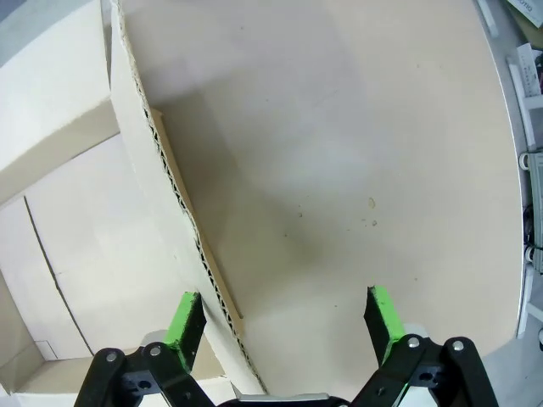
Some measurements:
For this image, determine the depth of point (92,222). A rough figure will do.
about 0.31 m
What's the camera's distance to point (245,264)? A rough figure will do.
about 0.32 m
If I'm looking through this camera, how far away is point (334,273)? A rough figure will do.
about 0.33 m
What's the z-distance of point (524,251) from the camera? A rough figure will do.
about 0.32 m
How far from the camera would you say point (59,375) is? A rough figure will do.
about 0.31 m
Depth reading at point (43,301)? A rough figure will do.
about 0.34 m
